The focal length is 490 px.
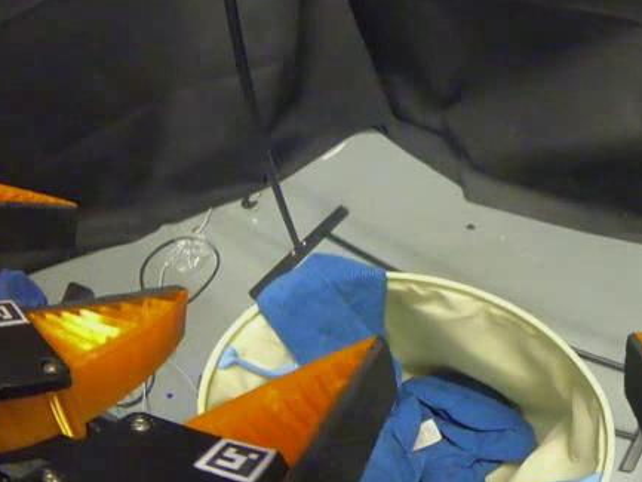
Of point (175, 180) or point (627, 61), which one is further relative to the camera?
point (175, 180)

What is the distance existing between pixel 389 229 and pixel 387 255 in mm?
77

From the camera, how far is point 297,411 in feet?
0.418

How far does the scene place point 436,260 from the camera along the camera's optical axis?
98.8cm

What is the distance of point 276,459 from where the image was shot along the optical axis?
96 millimetres

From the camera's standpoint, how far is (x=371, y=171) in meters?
1.157

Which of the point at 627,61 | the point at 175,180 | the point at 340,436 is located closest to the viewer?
the point at 340,436

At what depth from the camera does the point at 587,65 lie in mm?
761

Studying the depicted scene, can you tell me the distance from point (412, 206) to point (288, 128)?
15.58 inches

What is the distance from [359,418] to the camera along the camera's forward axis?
0.439ft

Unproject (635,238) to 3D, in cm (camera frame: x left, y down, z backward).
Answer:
(-67.5, 1.9, -87.7)

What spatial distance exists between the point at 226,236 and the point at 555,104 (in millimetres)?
848

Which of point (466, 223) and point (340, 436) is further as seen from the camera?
point (466, 223)

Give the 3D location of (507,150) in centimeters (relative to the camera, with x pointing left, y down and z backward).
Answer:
(-42.2, -23.0, -99.7)

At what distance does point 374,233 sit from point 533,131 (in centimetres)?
43.9

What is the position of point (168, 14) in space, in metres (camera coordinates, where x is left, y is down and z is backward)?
(0.360, -0.480, -0.856)

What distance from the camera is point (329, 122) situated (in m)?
1.210

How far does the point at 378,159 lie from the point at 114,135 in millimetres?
661

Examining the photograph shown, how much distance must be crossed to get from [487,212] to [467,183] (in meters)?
0.102

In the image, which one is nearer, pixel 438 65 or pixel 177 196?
pixel 438 65

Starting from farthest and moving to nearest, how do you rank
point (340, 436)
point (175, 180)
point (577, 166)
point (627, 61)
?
1. point (175, 180)
2. point (577, 166)
3. point (627, 61)
4. point (340, 436)

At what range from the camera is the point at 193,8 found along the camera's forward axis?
87.1 centimetres

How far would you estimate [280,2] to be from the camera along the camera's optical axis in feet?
3.154
